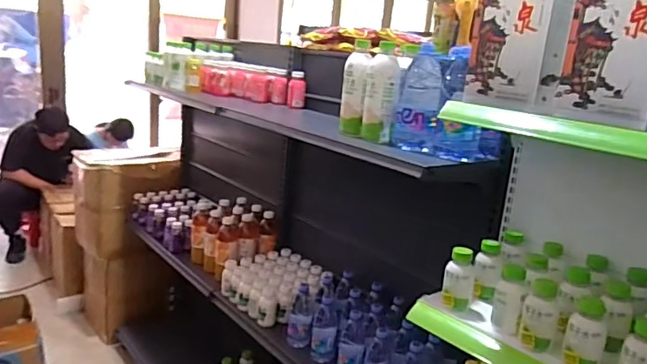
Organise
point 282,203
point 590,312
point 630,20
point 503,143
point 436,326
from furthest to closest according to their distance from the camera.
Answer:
1. point 282,203
2. point 503,143
3. point 436,326
4. point 590,312
5. point 630,20

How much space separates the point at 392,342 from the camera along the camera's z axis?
140.8 cm

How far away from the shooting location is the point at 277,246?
2.086 meters

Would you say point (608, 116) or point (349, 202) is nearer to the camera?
point (608, 116)

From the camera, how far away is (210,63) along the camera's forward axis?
2.172 meters

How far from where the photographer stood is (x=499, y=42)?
934mm

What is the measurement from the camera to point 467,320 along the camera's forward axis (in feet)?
3.424

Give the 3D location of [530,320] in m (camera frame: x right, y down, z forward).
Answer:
(0.379, 0.253, 0.951)

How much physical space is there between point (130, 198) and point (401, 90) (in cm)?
192.8

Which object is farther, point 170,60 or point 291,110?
point 170,60

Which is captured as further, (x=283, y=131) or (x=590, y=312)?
(x=283, y=131)

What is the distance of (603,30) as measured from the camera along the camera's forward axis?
80.4cm

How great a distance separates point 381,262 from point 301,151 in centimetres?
52.8

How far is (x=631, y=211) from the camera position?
1.118m

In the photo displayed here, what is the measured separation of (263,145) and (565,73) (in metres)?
1.802

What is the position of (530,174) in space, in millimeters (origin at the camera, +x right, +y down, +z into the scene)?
(493, -18, 1229)

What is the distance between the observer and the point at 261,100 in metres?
2.014

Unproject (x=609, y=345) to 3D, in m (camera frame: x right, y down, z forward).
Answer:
(0.496, 0.283, 0.900)

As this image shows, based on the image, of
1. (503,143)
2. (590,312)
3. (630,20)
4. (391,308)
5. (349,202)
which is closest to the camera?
(630,20)

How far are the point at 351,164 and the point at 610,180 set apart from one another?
865 mm

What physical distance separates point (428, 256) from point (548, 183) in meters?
0.445

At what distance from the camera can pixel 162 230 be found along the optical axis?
7.949 ft

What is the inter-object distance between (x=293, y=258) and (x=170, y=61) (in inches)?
37.37
